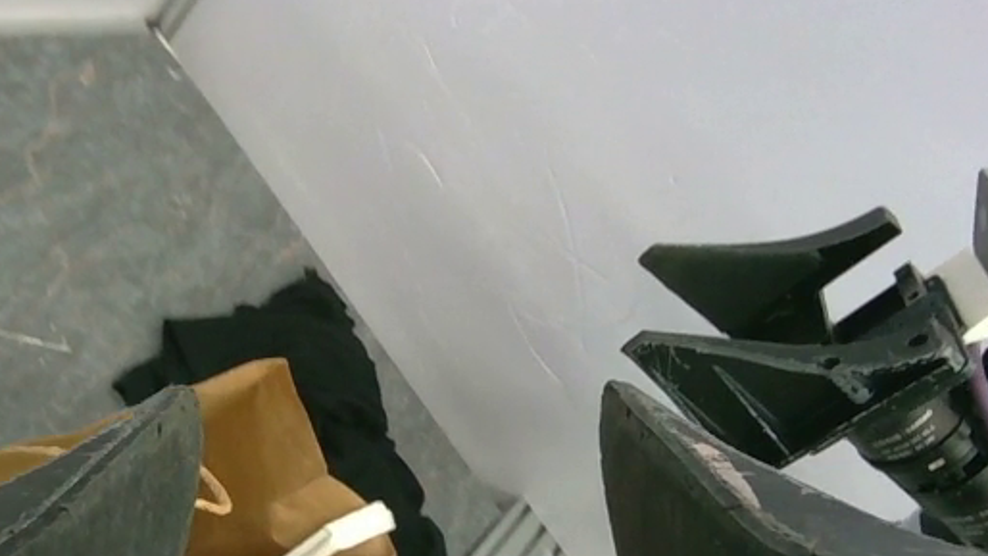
Looking at the image, how far left or right of the fingertips is the bag at pixel column 277, row 499?
Answer: 5.8 centimeters left
How far must the end effector move forward until its tips are level with the bag at pixel column 277, row 499?
Answer: 9.4 centimeters
